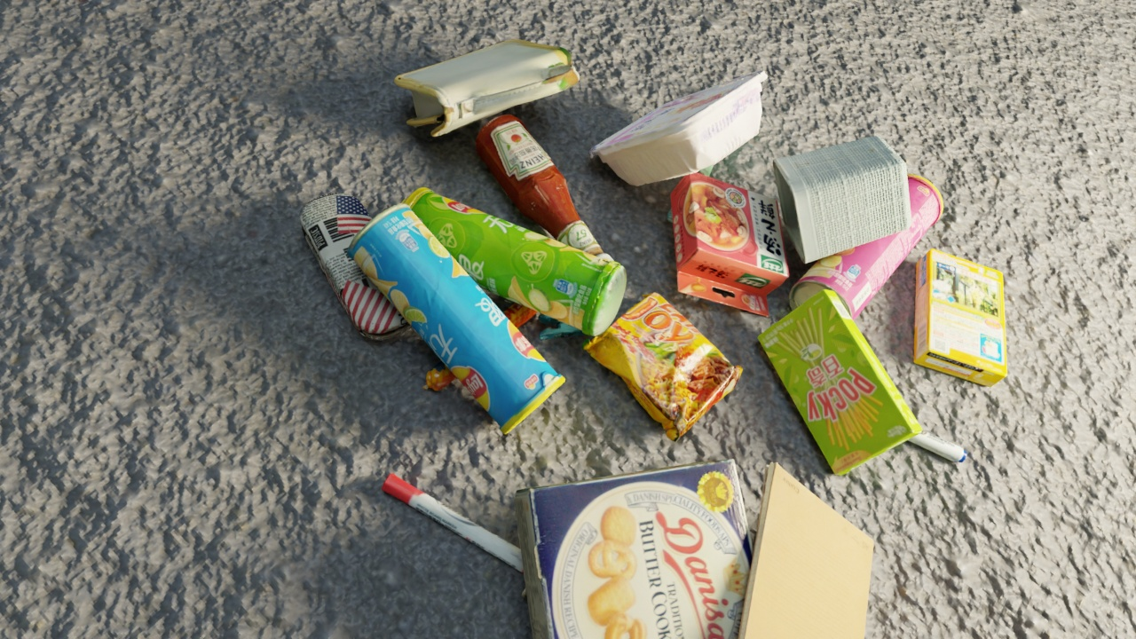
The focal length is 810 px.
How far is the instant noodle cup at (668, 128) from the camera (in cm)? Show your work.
Endpoints: (591, 154), (762, 91)
Physical size ≈ 19.1 cm
Apparent size = √((762 - 591)² + (154 - 91)²) = 182 px
Depth = focal length × physical size / apparent size = 810 × 19.1 / 182 = 85.0 cm
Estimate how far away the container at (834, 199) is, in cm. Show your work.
Endpoints: (781, 213), (907, 182)
Physical size ≈ 13.2 cm
Apparent size = √((907 - 781)² + (213 - 182)²) = 130 px
Depth = focal length × physical size / apparent size = 810 × 13.2 / 130 = 82.2 cm
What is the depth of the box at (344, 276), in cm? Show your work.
Endpoints: (327, 195), (376, 340)
Physical size ≈ 14.5 cm
Apparent size = √((376 - 327)² + (340 - 195)²) = 153 px
Depth = focal length × physical size / apparent size = 810 × 14.5 / 153 = 76.8 cm
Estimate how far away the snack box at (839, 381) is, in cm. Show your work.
Endpoints: (796, 308), (880, 454)
Physical size ≈ 16.0 cm
Apparent size = √((880 - 796)² + (454 - 308)²) = 168 px
Depth = focal length × physical size / apparent size = 810 × 16.0 / 168 = 77.1 cm
